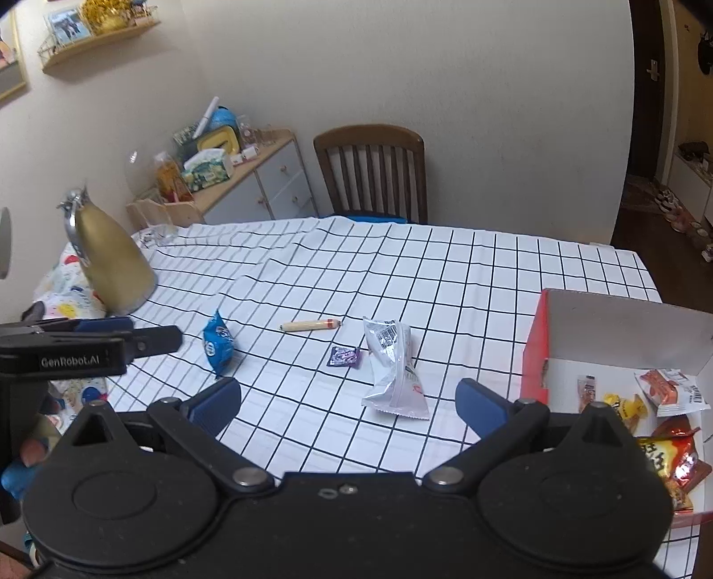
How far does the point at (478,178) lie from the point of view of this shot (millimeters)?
1116 millimeters.
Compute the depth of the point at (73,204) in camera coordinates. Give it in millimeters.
448 millimeters.
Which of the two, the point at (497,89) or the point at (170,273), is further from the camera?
The point at (497,89).
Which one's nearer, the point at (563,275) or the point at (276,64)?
The point at (563,275).
